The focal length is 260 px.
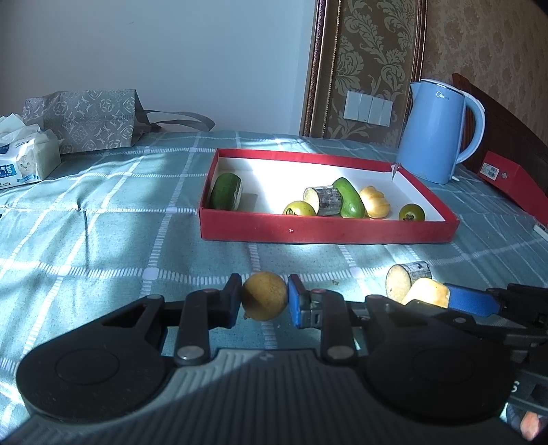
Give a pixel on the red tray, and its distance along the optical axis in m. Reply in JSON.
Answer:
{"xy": [325, 233], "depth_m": 0.241}

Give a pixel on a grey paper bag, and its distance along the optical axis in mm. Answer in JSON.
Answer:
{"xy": [86, 120], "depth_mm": 389}

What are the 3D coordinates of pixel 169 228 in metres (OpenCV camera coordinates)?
(-0.098, 0.011, 0.244)

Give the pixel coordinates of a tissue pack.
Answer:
[26,159]

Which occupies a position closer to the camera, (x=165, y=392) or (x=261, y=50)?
(x=165, y=392)

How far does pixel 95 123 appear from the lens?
39.9cm

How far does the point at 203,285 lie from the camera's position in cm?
19.0

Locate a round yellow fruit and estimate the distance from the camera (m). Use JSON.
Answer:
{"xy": [264, 300], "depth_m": 0.128}

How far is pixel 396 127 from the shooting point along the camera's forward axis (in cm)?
74.6

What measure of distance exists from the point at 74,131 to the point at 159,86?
325 millimetres

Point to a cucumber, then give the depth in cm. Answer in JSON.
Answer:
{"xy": [226, 196], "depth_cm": 25.9}

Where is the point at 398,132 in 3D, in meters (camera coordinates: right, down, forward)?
(0.456, -0.290, 0.757)

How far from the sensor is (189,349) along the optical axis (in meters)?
0.060

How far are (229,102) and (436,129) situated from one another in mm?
550

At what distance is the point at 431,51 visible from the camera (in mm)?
652

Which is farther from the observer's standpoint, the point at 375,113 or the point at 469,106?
the point at 375,113

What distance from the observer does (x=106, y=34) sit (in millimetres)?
502

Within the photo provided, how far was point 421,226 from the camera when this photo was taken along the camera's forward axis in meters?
0.248

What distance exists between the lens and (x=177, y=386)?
46mm

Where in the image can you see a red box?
(512, 183)

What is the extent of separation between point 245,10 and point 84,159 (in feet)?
1.876

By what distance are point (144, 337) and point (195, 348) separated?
0.65 inches

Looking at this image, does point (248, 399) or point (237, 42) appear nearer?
point (248, 399)
